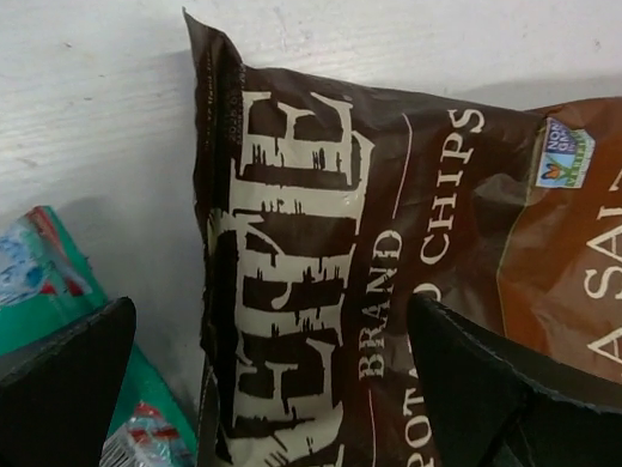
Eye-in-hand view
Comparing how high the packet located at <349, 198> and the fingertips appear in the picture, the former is higher.
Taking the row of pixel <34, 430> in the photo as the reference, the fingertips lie above it.
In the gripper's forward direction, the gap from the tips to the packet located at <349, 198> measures 1.8 centimetres.
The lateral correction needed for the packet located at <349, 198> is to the right.
